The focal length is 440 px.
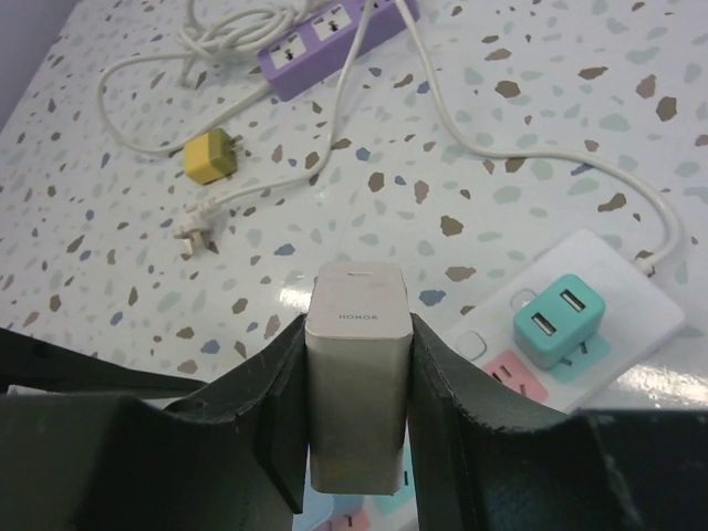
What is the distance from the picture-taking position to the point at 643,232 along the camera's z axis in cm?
27.9

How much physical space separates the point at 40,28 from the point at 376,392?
0.877 m

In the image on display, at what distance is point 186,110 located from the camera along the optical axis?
48.8 cm

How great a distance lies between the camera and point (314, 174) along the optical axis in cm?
38.7

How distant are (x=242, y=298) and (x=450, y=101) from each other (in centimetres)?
24.3

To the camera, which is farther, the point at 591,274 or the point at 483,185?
the point at 483,185

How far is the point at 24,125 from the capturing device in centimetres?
60.6

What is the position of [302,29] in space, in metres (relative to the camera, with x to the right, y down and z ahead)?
(-0.058, -0.235, 0.418)

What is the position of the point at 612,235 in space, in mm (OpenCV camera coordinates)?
(165, -25, 285)

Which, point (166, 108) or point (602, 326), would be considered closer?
point (602, 326)

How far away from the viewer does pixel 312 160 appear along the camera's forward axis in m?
0.397

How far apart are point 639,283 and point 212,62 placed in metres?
0.487

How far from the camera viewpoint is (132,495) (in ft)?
0.126

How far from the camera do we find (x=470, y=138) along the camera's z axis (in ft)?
1.141

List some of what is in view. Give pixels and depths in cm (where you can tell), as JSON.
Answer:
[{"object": "white cable", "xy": [103, 102]}, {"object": "teal charger", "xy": [559, 321], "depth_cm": 20.9}, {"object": "yellow plug", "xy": [210, 155], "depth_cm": 40.7}, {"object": "purple power strip", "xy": [332, 33], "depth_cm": 40.2}, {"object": "pale grey charger", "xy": [356, 382], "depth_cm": 11.5}]

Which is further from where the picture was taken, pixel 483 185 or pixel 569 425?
pixel 483 185

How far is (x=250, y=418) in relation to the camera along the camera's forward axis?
0.066 meters

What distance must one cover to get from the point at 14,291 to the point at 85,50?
14.46 inches
